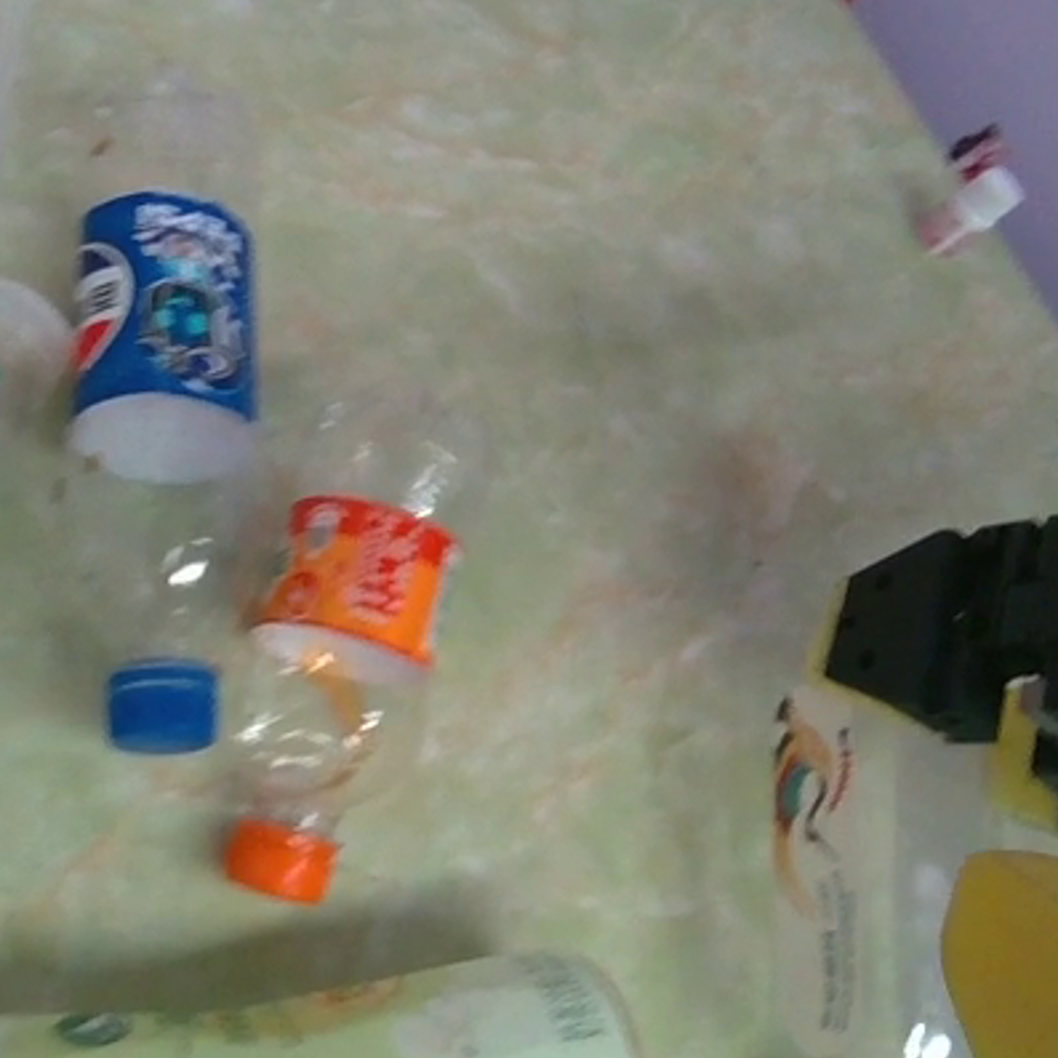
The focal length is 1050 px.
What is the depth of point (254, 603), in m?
0.32
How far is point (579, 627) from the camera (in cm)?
39.6
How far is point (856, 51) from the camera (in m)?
0.69
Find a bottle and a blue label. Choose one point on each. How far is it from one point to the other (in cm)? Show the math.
Bottle: pixel (502, 1051), depth ~ 25.5 cm
Blue label: pixel (163, 259), depth ~ 32.1 cm
Difference across the image ~ 23.1 cm
Depth difference = 32.1 - 25.5 = 6.6 cm
Total distance = sqrt(difference across the image**2 + depth difference**2) = sqrt(23.1**2 + 6.6**2) = 24.0 cm
